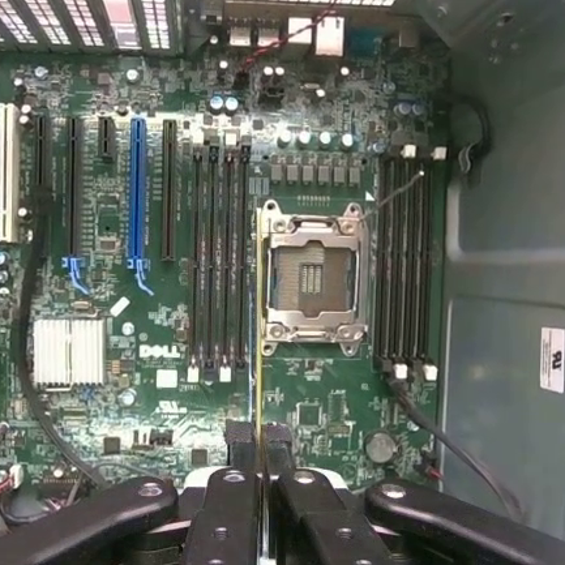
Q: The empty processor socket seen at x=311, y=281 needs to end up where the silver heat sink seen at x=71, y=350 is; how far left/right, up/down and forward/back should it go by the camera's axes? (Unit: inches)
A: 6.2 in left; 1.8 in down; 0.4 in back
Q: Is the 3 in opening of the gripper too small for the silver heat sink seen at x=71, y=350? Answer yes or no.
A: no
